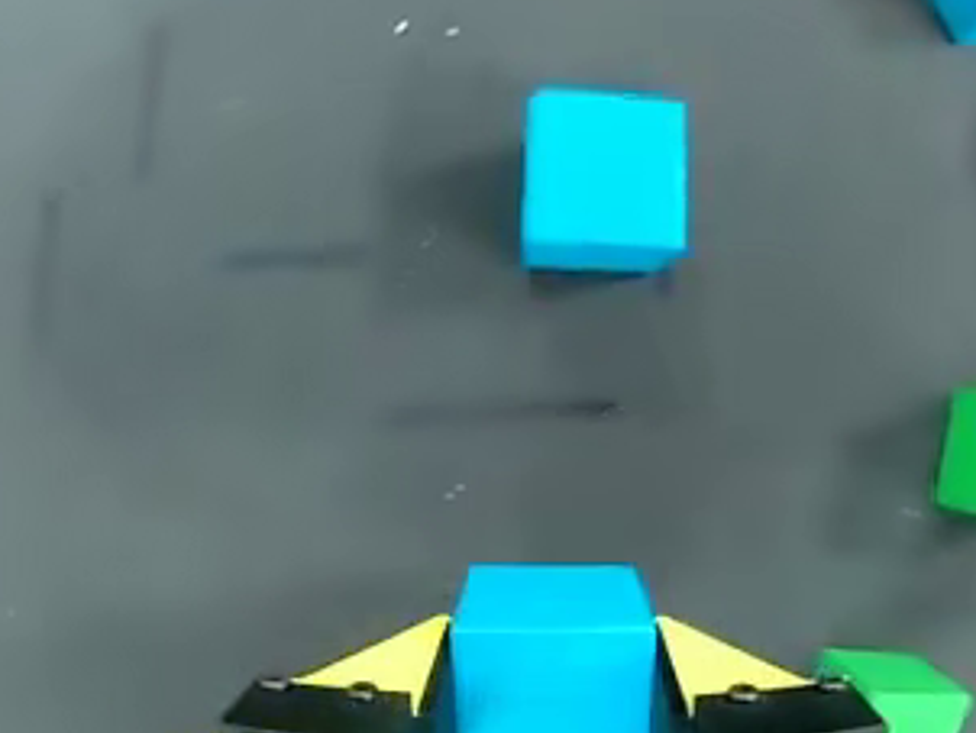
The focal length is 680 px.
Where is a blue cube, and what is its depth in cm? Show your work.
Location: (602, 195)
Endpoints: (523, 178), (685, 184)
Size in pixels = √((685 - 523)² + (184 - 178)²) = 162 px
True size ≈ 3.0 cm
Distance = focal length × true size / size in pixels = 680 × 3.0 / 162 = 12.6 cm
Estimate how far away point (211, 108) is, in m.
0.151
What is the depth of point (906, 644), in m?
0.152
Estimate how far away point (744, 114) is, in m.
0.154
